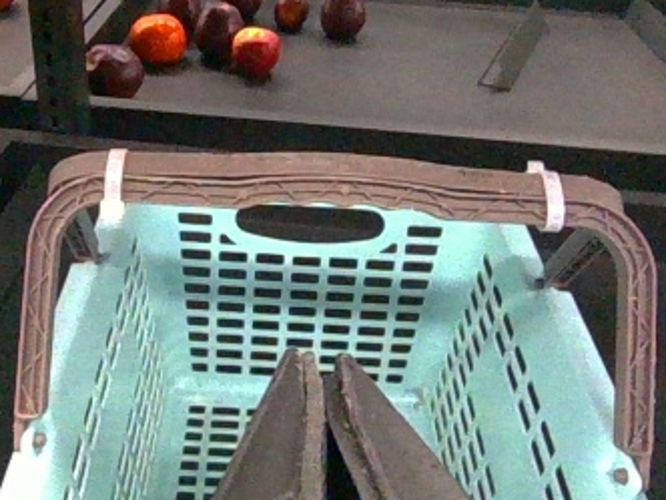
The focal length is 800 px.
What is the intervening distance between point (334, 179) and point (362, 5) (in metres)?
1.07

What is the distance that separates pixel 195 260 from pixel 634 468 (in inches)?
13.18

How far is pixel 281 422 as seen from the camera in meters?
0.09

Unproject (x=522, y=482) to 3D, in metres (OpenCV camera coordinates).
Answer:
(0.103, 0.128, 0.461)

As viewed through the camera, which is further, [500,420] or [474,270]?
[474,270]

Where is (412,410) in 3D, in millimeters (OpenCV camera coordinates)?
(61, 125, 646)

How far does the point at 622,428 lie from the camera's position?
0.37 meters

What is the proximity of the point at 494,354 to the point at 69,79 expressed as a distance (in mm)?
560

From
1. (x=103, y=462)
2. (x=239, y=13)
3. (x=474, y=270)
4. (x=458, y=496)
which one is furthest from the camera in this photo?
(x=239, y=13)

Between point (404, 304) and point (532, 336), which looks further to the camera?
point (404, 304)

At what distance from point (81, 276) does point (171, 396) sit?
207 mm

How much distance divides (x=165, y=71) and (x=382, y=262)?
29.47 inches

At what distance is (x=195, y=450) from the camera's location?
0.59 metres

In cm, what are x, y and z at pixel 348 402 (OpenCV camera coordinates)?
(0.1, 1.7, 9.0)

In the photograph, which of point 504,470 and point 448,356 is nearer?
point 504,470

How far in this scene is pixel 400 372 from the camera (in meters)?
0.64

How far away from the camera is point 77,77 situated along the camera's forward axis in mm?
861

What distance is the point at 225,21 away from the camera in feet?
4.08

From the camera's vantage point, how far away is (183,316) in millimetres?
617

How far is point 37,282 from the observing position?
0.36 meters

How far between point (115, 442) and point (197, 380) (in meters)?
0.17

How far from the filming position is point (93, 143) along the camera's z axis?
0.85m

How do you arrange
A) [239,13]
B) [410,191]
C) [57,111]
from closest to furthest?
[410,191], [57,111], [239,13]
